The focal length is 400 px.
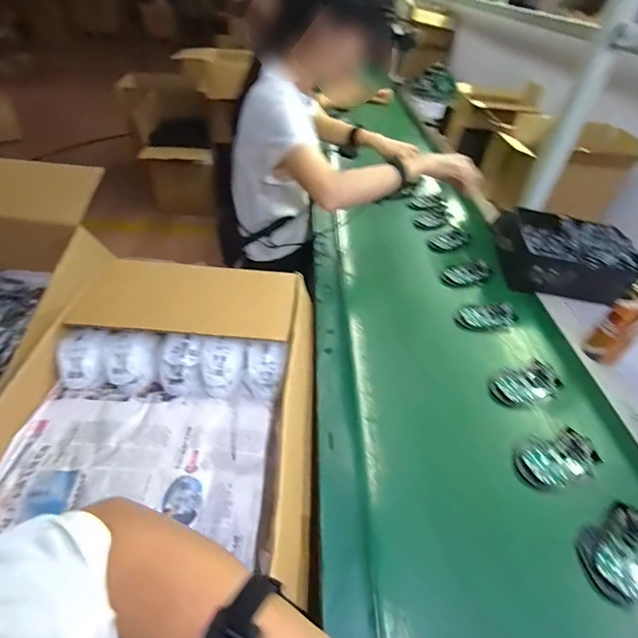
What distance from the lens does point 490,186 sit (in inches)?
44.22

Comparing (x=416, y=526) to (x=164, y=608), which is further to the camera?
(x=416, y=526)

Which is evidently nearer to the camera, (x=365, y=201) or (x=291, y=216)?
(x=365, y=201)

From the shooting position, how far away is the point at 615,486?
0.545 metres

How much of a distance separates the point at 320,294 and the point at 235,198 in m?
0.437

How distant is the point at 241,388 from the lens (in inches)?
23.99

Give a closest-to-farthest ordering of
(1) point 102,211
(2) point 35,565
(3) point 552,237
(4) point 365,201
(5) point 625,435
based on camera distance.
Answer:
(2) point 35,565, (5) point 625,435, (4) point 365,201, (3) point 552,237, (1) point 102,211

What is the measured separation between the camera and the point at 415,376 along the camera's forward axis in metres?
0.738

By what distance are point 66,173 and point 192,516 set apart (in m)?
1.052

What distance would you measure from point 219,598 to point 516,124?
123.2 cm

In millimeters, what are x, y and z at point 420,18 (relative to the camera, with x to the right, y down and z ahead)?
(501, -1485, 1988)

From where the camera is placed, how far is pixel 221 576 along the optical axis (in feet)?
0.907

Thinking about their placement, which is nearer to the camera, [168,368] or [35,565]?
[35,565]

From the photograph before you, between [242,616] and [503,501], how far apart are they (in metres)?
0.417

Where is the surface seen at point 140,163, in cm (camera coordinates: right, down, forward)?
(-92.3, -80.4, 206.0)

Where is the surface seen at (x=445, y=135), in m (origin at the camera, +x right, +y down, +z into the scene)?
(0.480, -0.695, 1.520)

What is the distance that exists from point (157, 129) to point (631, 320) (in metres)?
2.289

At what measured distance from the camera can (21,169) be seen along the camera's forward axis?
1031 mm

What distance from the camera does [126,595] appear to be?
270 mm

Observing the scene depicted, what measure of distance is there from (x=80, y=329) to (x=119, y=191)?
1.745 m

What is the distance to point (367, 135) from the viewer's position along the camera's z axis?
1180mm

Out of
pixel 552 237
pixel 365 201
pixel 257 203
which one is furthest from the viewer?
pixel 257 203

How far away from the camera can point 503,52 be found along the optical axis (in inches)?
74.07
